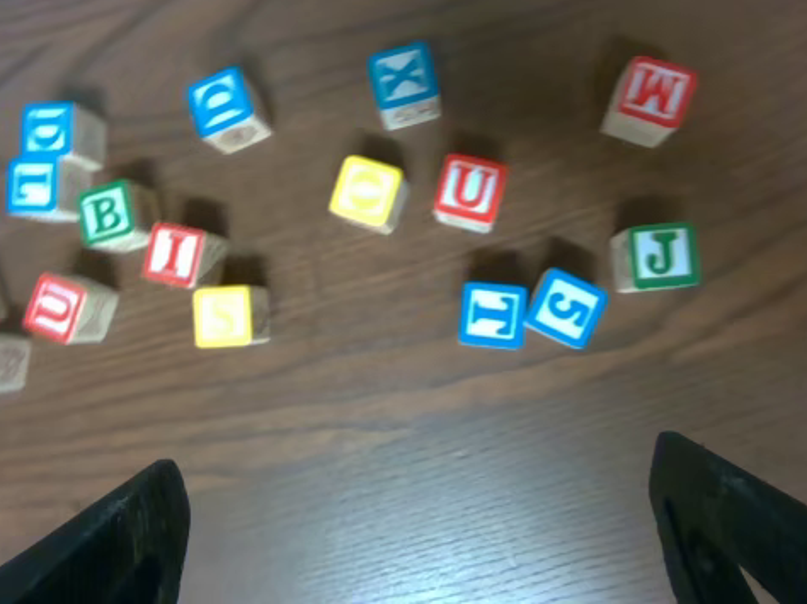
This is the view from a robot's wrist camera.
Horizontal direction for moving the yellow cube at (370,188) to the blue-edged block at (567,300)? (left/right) Right
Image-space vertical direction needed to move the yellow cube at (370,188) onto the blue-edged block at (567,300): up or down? Down
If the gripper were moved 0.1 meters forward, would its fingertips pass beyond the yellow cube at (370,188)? No
